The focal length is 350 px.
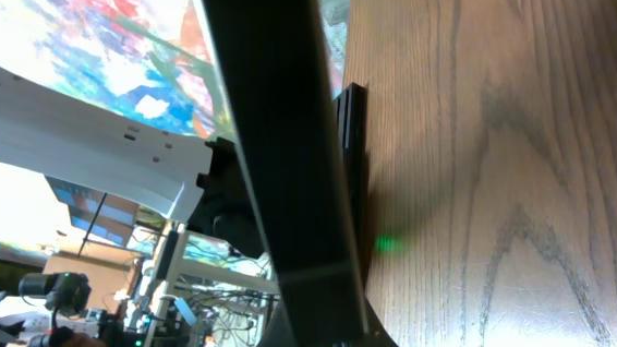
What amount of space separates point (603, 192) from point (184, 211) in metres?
0.278

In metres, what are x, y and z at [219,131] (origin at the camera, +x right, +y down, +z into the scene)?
(-0.329, -0.156, 1.312)

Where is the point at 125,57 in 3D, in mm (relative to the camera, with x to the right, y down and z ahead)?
(-528, -337, 1016)

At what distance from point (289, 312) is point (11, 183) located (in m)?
2.760

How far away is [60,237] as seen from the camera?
3.036 meters

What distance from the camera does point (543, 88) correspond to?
0.234 m

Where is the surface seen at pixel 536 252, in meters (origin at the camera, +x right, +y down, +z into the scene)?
(0.134, 0.046, 0.205)

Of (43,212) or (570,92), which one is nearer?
(570,92)

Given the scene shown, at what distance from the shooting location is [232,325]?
2898 mm

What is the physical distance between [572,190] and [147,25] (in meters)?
0.984

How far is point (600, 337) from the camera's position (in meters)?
0.167

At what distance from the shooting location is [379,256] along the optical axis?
1.093ft

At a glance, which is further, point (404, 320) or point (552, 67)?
point (404, 320)

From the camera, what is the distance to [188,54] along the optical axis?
0.978 meters

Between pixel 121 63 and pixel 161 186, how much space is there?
941 mm

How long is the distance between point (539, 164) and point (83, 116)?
0.323 m

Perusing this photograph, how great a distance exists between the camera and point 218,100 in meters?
1.151

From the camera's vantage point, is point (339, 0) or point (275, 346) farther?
point (339, 0)

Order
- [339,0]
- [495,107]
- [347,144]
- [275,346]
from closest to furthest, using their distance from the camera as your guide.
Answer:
1. [275,346]
2. [495,107]
3. [347,144]
4. [339,0]

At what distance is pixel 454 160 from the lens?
0.287 m

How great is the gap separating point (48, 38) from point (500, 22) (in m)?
1.160

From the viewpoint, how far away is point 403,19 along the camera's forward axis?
1.428 ft

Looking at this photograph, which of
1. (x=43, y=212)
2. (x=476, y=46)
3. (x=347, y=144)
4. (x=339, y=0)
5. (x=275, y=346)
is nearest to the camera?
(x=275, y=346)
